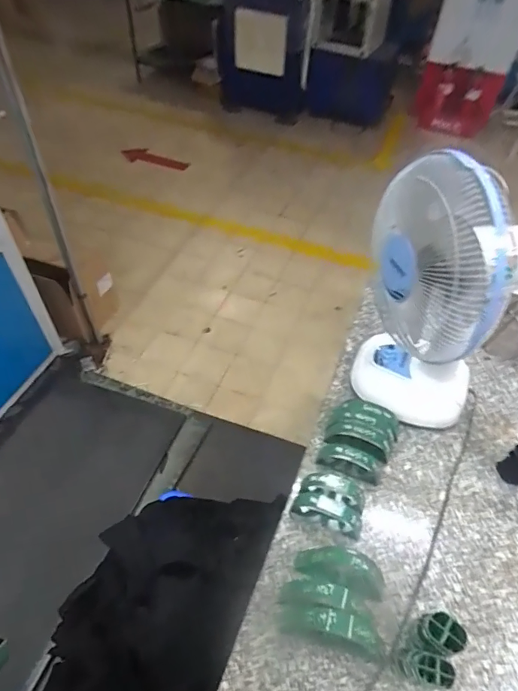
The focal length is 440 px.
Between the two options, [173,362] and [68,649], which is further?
[173,362]

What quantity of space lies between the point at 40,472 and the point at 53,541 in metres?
0.27

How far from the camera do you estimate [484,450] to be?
0.95m

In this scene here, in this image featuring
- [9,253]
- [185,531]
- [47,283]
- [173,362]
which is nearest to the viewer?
[185,531]

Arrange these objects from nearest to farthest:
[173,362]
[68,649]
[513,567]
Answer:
[513,567] → [68,649] → [173,362]

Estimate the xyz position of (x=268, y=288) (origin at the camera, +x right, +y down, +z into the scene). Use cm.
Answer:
(5.9, -30.7, 253.0)

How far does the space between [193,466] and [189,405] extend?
1.067 feet

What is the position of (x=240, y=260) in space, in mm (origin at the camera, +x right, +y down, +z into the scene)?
(-102, -480, 2644)

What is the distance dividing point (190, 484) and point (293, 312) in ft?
3.81

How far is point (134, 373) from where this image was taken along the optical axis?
205.9cm

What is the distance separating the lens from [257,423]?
1897mm

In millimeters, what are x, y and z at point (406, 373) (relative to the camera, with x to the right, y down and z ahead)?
(346, 70, 1012)

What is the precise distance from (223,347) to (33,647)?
1.44 metres

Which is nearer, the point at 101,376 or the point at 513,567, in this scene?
the point at 513,567

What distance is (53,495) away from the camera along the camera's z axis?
65.03 inches

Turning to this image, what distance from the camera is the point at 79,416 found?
1792 mm

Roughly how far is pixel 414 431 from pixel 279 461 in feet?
2.36

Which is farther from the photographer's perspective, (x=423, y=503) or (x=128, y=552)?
(x=128, y=552)

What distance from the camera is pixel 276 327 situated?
2350 millimetres

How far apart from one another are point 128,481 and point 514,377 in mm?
1408

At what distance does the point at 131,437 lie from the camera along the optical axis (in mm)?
1789

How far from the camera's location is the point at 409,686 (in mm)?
639

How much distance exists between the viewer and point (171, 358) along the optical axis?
218.0 cm
